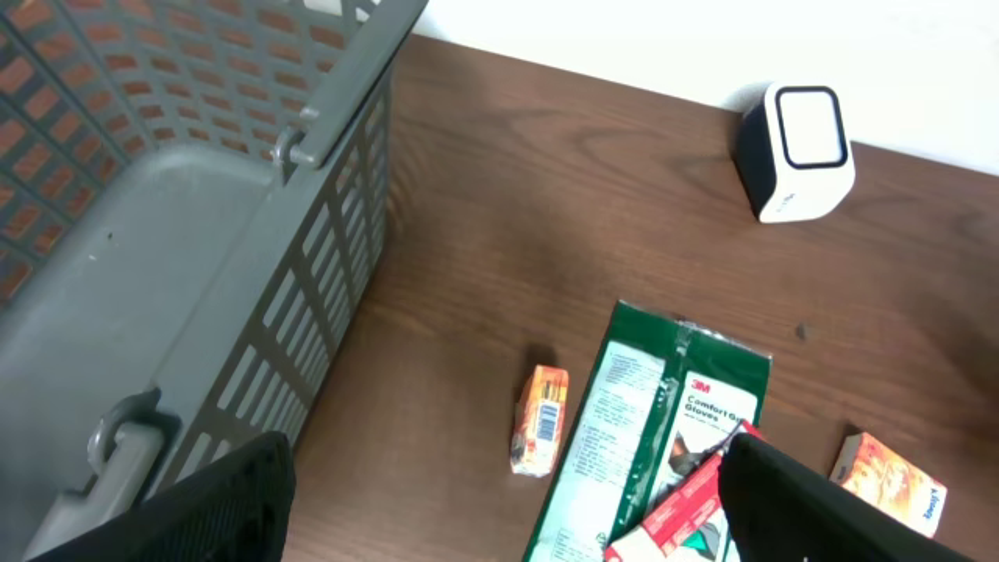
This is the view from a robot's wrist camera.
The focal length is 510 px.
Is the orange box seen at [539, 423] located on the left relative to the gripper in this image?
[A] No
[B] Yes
[A]
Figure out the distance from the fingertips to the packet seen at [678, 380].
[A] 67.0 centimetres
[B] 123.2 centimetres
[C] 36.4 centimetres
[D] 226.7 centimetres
[C]
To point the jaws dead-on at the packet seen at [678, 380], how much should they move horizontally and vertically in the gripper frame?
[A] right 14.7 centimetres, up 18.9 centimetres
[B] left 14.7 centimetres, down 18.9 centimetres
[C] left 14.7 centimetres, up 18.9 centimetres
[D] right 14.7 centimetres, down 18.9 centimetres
[D]
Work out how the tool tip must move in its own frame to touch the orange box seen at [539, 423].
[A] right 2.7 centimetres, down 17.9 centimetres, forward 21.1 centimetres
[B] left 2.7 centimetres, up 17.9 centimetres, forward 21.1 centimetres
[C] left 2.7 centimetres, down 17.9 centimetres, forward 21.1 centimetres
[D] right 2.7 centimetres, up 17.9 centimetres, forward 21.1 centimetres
[A]
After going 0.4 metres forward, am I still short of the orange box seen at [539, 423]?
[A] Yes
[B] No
[B]
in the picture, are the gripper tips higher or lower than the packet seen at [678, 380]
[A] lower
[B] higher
[A]
